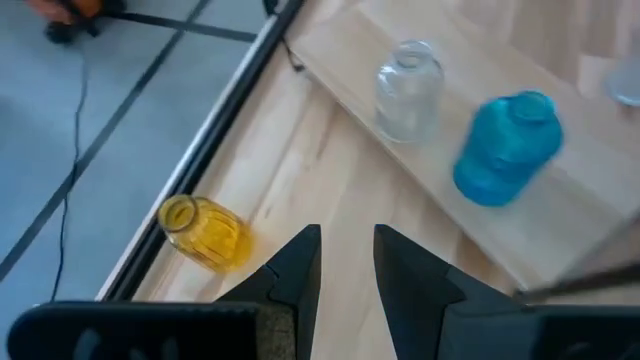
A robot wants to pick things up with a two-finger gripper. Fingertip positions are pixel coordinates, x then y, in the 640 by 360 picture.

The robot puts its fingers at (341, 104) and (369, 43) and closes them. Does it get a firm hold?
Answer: No

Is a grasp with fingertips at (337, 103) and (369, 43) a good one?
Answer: No

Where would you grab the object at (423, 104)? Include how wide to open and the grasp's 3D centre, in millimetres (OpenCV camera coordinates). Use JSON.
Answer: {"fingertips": [[366, 71], [452, 97]], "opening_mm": 84, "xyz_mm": [79, -91, 298]}

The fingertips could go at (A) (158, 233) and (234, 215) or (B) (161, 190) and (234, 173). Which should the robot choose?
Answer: A

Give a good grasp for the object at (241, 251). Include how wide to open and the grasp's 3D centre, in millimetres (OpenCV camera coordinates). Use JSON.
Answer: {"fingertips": [[160, 232], [232, 208]], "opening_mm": 74, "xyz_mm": [-121, 37, 310]}

